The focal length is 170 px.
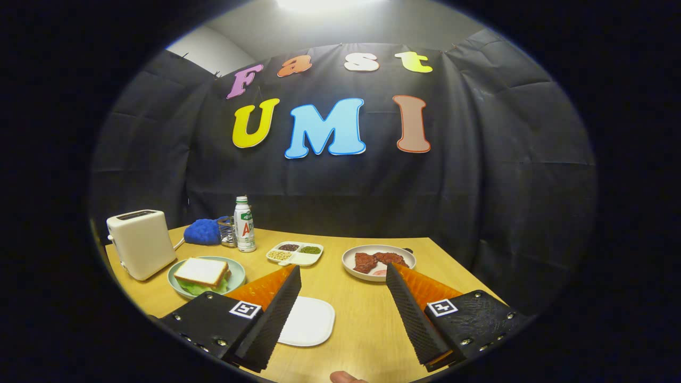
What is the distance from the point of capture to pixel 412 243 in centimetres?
60.6

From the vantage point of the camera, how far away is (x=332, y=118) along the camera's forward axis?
0.669m

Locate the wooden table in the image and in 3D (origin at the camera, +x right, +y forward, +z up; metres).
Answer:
(367, 319), at (0.036, 0.227, -0.238)

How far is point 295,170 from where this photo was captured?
28.01 inches

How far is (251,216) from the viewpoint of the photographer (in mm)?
506

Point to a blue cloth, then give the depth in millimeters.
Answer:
(204, 232), 458 millimeters

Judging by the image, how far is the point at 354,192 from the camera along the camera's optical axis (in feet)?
2.244

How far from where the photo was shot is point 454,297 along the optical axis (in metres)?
0.068

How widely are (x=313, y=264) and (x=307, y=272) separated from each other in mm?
45

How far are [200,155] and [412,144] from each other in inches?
47.99

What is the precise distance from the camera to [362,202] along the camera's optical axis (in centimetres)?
68.7

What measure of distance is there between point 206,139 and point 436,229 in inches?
56.25

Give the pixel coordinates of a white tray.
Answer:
[311,322]

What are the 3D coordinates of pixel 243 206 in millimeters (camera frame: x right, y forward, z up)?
(-321, 478, -30)

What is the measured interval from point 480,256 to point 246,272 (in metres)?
0.873

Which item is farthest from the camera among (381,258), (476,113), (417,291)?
(476,113)

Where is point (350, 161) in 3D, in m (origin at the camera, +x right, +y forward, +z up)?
(0.019, 0.672, 0.167)

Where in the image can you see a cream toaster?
(141, 242)

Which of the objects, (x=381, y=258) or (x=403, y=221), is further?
(x=403, y=221)

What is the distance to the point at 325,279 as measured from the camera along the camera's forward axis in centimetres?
37.7

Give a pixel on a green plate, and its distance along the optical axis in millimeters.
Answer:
(237,274), 313 millimeters

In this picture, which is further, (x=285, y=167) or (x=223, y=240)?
(x=285, y=167)

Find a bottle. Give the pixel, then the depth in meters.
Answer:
(245,224), 0.477 meters
